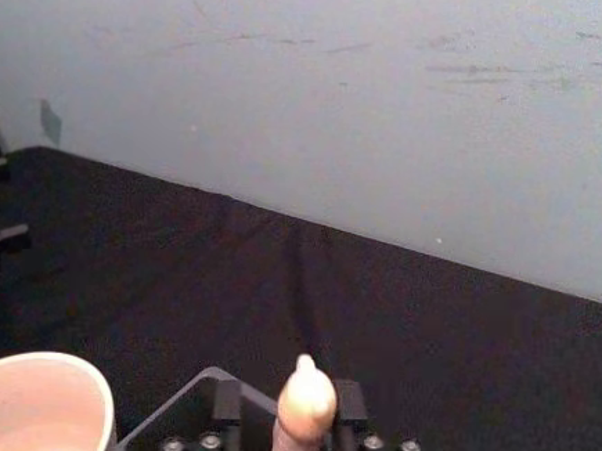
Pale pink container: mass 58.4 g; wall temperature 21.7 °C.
- Estimate the extra distance from the camera to the point at (x=559, y=274) compared with the point at (x=296, y=439). I need it in millimeters.
- 268 millimeters
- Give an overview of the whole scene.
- Black cloth covers the surface, and a scuffed, pale grey-blue wall rises behind it. At the bottom, a rounded beige object sits between the gripper's dark jaws, beside the corner of a dark tray. A pale pink, open-topped container is partly visible in the lower left corner.
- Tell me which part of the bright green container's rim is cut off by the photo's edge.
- The container is pale pink, not green; its left side is cut off.
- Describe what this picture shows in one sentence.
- A gripper's view shows a rounded pale object between its jaws, with a pinkish cup-like container and a dark tray on black fabric in front of a light grey wall.
- I'd like the distance from the camera to the point at (x=76, y=353). I need it in millimeters.
- 417 millimeters
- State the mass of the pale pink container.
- The pale pink container has a mass of 58.4 g.
- Depth to the point at (x=169, y=175), please. I need it in millimeters.
- 671 millimeters
